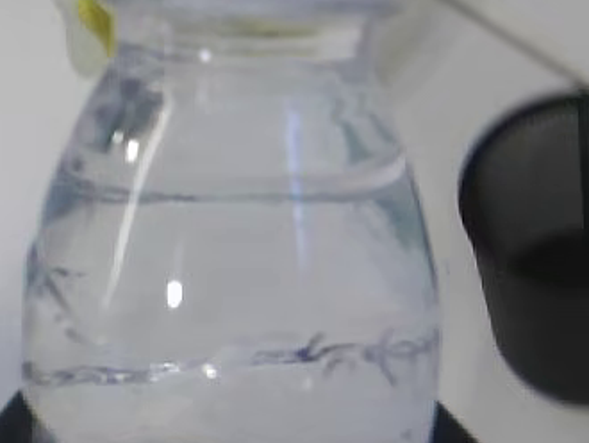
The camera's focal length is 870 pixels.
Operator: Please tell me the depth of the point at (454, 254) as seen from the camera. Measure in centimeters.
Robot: 44.2
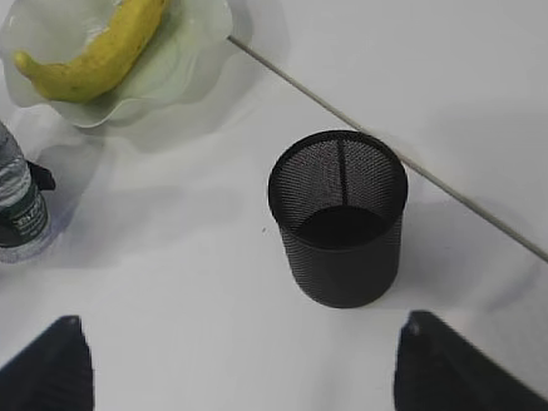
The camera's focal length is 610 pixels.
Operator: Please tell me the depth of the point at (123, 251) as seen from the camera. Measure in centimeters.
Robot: 49.1
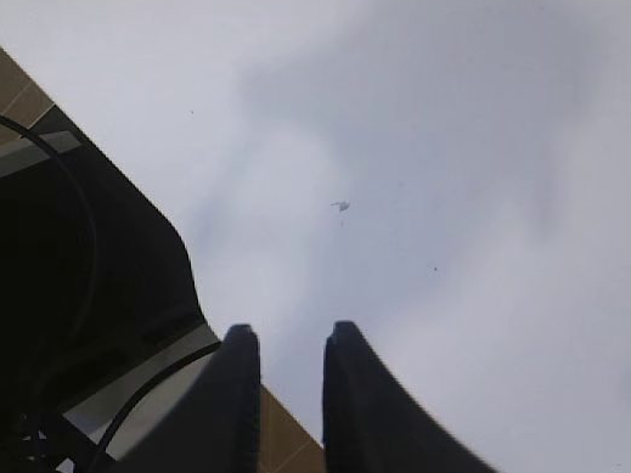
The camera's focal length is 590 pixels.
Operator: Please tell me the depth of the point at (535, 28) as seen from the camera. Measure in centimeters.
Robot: 29.7
